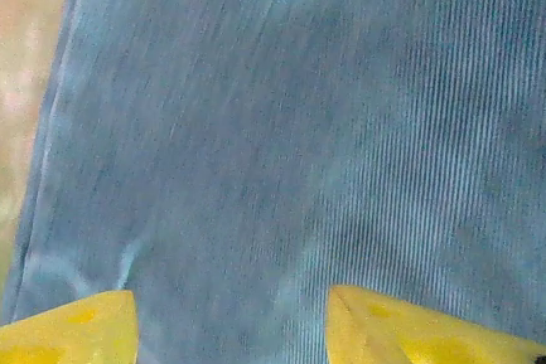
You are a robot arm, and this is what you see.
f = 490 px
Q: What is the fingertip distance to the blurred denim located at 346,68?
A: 63 millimeters away.
